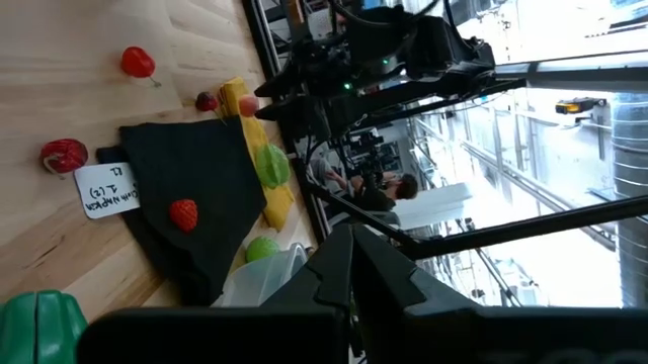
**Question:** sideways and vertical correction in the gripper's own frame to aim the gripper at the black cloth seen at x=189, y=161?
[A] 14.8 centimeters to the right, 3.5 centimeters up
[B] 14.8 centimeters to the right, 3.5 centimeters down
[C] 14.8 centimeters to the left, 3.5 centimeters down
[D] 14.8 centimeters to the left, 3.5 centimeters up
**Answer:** [C]

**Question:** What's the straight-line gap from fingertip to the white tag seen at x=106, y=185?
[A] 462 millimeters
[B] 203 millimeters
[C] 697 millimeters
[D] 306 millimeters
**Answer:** [B]

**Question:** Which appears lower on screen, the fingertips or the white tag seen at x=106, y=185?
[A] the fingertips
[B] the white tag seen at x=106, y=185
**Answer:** [A]

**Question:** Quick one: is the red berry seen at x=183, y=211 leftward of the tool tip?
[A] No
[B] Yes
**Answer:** [B]

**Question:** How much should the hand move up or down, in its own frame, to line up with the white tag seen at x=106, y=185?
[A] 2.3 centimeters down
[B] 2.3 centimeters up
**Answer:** [A]

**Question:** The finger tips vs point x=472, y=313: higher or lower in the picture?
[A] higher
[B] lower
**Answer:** [A]

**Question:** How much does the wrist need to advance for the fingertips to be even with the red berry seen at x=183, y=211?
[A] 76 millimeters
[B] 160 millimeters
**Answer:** [B]

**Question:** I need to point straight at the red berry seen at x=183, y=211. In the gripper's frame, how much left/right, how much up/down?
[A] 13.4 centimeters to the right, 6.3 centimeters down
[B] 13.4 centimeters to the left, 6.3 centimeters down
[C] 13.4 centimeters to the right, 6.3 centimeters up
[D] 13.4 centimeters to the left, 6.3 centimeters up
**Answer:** [B]

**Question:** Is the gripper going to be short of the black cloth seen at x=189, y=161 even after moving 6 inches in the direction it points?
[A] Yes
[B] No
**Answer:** [A]

